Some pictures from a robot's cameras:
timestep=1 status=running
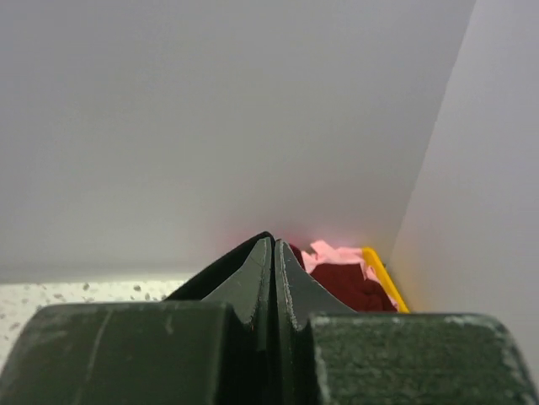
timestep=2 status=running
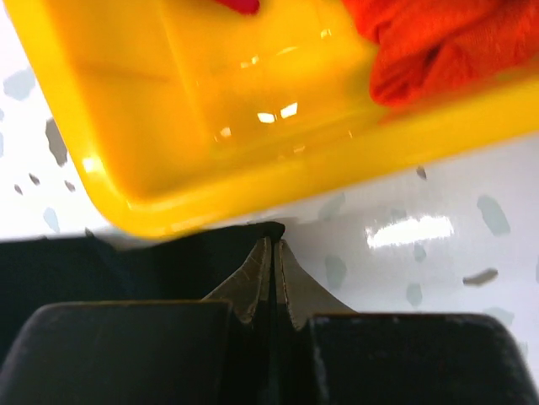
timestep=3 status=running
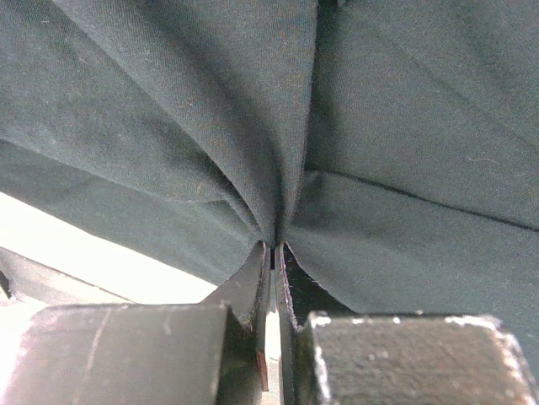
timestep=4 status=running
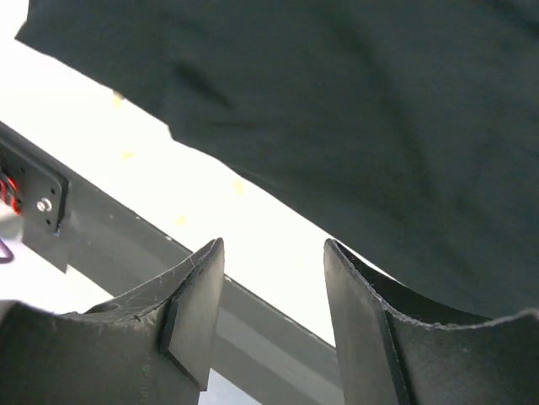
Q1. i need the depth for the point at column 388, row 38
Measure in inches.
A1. 7.4 inches.

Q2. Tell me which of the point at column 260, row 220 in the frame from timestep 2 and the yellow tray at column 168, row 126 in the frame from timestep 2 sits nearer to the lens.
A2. The yellow tray at column 168, row 126 in the frame from timestep 2.

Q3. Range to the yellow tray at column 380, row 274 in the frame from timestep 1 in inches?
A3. 31.1 inches.

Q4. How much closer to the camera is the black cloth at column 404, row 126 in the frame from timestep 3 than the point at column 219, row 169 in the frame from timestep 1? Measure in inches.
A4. 22.1 inches.

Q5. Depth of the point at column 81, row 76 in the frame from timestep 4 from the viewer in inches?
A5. 11.2 inches.

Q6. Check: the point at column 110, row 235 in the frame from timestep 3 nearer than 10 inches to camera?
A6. Yep.

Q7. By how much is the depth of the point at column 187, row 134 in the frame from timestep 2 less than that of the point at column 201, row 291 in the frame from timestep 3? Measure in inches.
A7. 4.2 inches.

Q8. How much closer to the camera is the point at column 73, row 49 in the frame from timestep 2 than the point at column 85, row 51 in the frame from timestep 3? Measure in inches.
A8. 2.1 inches.

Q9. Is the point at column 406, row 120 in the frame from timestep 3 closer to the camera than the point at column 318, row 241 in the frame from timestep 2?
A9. Yep.

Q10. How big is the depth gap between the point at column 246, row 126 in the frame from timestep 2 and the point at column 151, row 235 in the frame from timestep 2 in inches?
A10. 1.9 inches.

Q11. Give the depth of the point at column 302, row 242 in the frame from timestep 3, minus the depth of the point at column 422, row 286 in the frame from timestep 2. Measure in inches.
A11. 1.0 inches.

